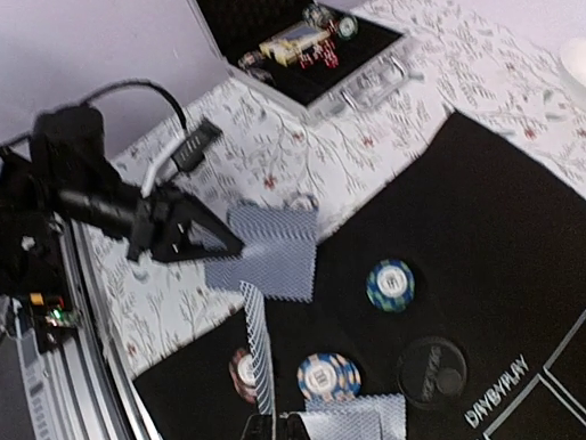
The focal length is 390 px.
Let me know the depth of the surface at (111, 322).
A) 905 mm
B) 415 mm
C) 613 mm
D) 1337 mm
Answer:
B
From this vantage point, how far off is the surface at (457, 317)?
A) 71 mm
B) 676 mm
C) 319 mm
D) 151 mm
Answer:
C
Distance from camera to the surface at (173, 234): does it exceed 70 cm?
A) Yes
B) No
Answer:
B
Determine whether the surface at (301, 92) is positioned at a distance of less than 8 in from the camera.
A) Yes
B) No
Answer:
B
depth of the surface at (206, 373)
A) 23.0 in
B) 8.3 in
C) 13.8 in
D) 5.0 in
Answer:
C
